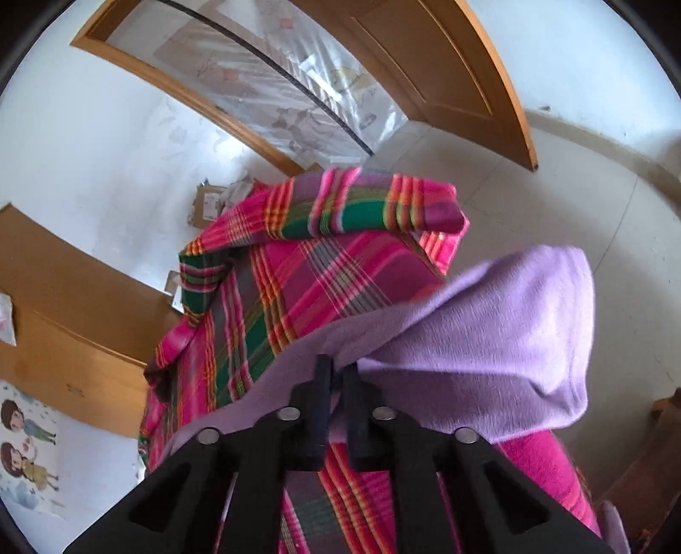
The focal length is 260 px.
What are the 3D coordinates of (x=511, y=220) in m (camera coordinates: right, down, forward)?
(0.629, -0.265, 0.785)

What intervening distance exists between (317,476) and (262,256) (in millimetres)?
248

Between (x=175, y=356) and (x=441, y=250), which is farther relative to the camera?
(x=175, y=356)

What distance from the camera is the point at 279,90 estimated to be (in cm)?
113.2

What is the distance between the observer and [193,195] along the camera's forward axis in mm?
1091

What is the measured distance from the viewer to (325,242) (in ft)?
0.754

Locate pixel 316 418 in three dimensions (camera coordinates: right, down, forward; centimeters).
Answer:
(-0.8, 4.2, 8.1)

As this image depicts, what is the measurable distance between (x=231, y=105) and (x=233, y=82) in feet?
0.474

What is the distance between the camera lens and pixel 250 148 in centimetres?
106.9

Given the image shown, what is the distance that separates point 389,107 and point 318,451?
186.5 cm

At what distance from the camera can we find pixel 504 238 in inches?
31.02

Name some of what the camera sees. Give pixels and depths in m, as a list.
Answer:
- purple garment (490, 341): 0.103 m
- plaid cover (298, 290): 0.228 m

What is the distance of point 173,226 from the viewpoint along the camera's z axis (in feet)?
3.718

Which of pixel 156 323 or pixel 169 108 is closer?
pixel 169 108

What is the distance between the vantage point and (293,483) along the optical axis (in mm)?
147

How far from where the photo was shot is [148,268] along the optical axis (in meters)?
1.194

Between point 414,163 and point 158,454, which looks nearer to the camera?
point 158,454

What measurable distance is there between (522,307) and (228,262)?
14.54 inches
